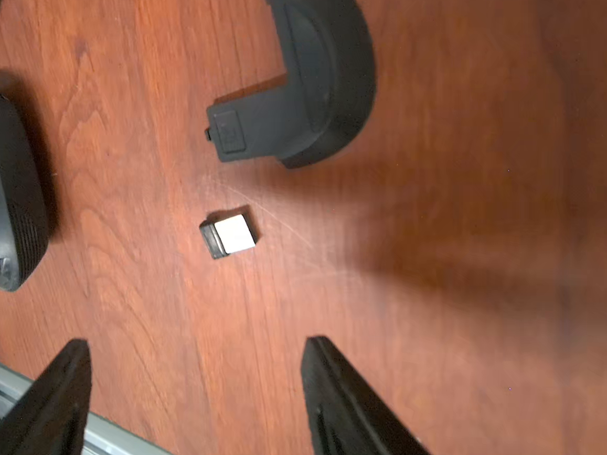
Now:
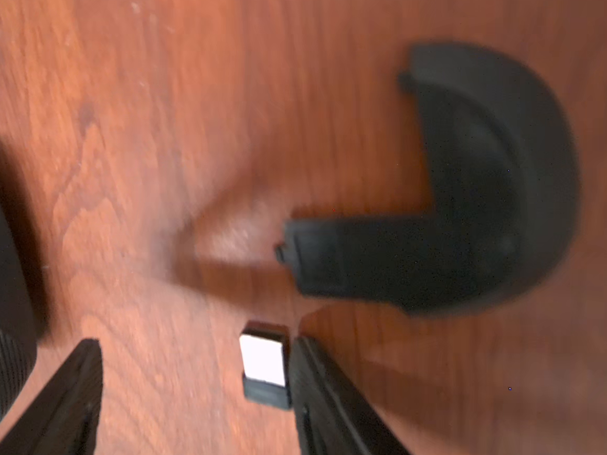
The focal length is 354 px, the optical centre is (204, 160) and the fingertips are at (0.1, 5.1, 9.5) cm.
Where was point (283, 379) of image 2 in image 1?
[217, 233]
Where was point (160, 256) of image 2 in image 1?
[133, 151]
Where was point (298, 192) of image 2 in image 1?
[217, 86]
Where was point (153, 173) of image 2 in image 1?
[126, 85]
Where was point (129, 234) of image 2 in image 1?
[111, 136]
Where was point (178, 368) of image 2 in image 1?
[148, 241]
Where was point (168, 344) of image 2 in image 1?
[141, 222]
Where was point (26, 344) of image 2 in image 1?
[40, 229]
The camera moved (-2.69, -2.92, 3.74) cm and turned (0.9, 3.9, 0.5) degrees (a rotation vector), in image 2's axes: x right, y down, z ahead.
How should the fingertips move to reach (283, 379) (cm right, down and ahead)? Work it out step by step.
In image 1: (217, 233)
Lens distortion: small
Corrected for the turn = (217, 233) rotated by (-0.9, -3.9, -0.5) degrees = (194, 239)
Parallax in y = 239 − 379 = -140 px
Pixels from centre = 239 − 160 = 79 px
Depth = (focal length × move down − pixels from centre × move ahead) ÷ parallax = (354 × (-2.92) − 79 × 3.74) ÷ (-140) = (-1033.68 − 295.46) ÷ (-140) = -1329.14 ÷ (-140) = 9.5 cm
Right of the camera ≈ 2.1 cm
Down from the camera ≈ 5.5 cm
From the fingertips = (right, down, depth) − fingertips = (2.1, 5.5, 9.5) − (0.1, 5.1, 9.5) = (2.0, 0.4, 0.0) cm
Between the fingers? maybe
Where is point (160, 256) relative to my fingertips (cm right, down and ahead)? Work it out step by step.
In image 1: (133, 151)
Lens distortion: small
Corrected for the turn = (133, 151) rotated by (-0.9, -3.9, -0.5) degrees = (108, 157)
Parallax in y = 157 − 256 = -99 px
Pixels from centre = 157 − 160 = -3 px
Depth = (focal length × move down − pixels from centre × move ahead) ÷ parallax = (354 × (-2.92) − (-3) × 3.74) ÷ (-99) = (-1033.68 − (-11.22)) ÷ (-99) = -1022.46 ÷ (-99) = 10.3 cm
Right of the camera ≈ -1.3 cm
Down from the camera ≈ 2.6 cm
From the fingertips = (right, down, depth) − fingertips = (-1.3, 2.6, 10.3) − (0.1, 5.1, 9.5) = (-1.4, -2.5, 0.8) cm
Between the fingers? no
